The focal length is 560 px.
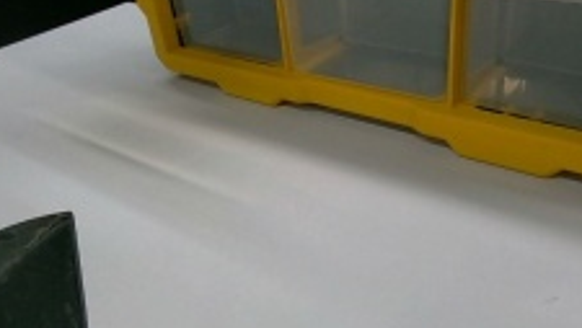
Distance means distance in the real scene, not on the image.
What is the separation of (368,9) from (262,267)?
166 mm

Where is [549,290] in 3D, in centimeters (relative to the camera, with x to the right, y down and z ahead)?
(10.3, 5.0, 21.7)

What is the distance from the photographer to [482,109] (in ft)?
1.007

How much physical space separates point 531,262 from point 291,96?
20.4 cm

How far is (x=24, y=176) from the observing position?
1.178 ft

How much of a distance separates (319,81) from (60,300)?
0.298m

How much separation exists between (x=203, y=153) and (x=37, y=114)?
0.563 ft

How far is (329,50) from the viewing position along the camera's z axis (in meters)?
0.362

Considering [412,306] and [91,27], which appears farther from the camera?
[91,27]

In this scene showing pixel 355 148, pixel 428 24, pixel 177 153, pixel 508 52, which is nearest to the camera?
pixel 508 52

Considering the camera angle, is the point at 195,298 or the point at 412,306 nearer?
the point at 412,306

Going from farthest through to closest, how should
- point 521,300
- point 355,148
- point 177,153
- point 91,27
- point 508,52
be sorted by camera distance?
point 91,27 > point 177,153 > point 355,148 > point 508,52 > point 521,300

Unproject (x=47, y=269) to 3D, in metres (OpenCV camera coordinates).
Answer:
(-0.036, 0.016, 0.084)

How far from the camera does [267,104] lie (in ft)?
1.325

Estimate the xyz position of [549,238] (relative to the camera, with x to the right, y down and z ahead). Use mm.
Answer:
(114, 33, 243)

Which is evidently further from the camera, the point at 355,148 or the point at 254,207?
the point at 355,148

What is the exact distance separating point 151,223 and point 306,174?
88mm

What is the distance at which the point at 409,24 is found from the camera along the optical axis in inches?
12.38

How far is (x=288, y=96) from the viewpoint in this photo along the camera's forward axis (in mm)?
388

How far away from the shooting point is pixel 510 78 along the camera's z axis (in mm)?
290

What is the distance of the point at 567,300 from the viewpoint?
212 mm

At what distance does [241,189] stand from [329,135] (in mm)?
74

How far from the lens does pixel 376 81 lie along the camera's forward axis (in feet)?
1.136
